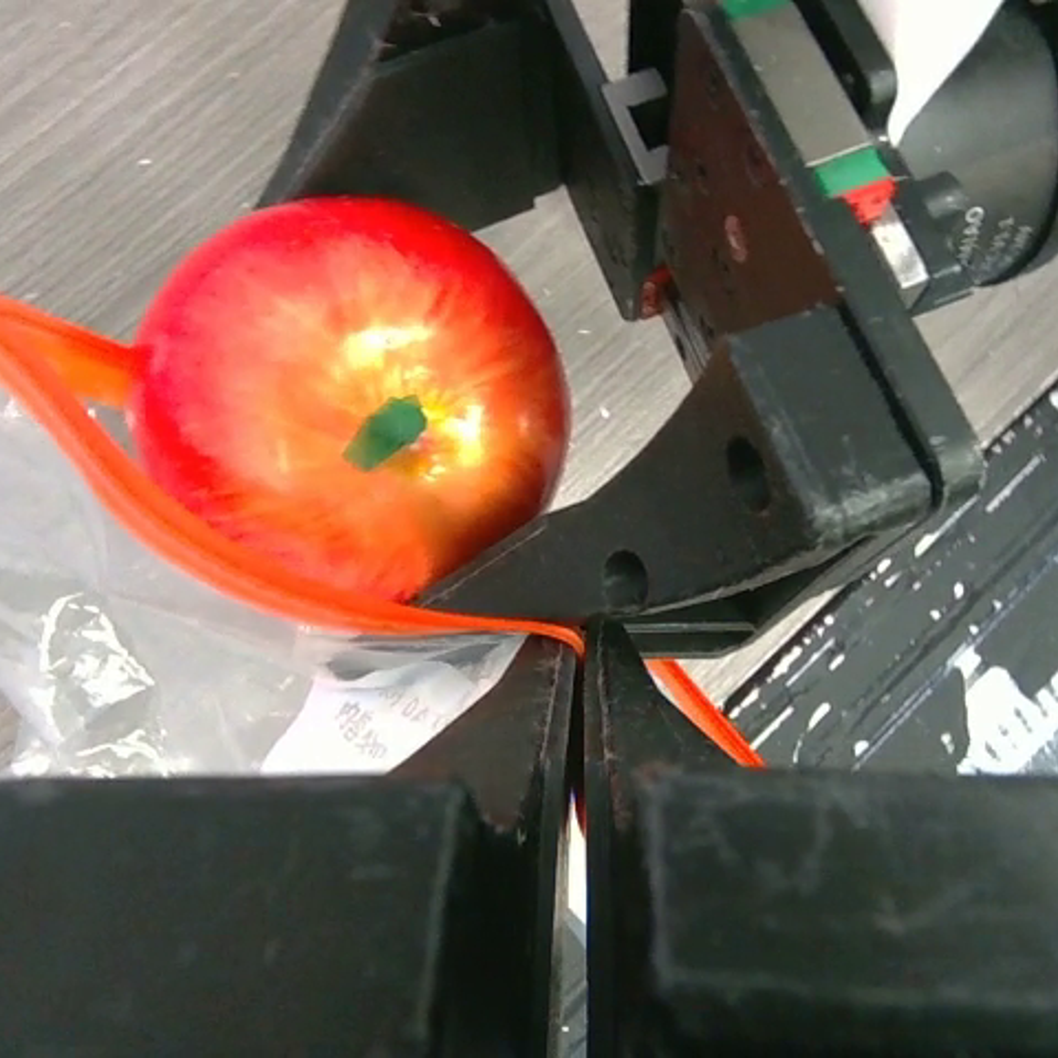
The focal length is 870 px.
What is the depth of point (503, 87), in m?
0.16
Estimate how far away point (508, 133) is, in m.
0.17
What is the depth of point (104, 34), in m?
0.30
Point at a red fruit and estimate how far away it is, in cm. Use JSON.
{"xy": [349, 397], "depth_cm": 12.8}
